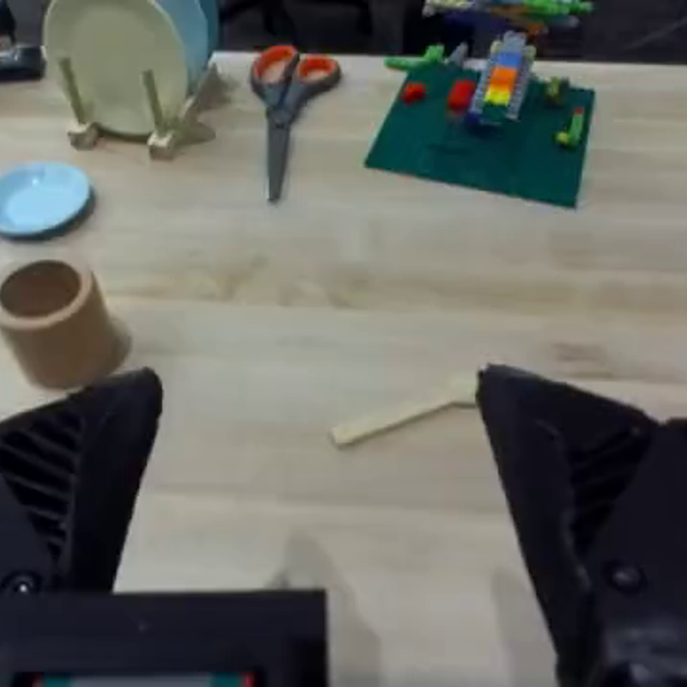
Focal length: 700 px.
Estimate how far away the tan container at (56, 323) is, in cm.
37.9
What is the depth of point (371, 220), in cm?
50.0
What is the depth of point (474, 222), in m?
0.496
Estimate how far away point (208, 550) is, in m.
0.349
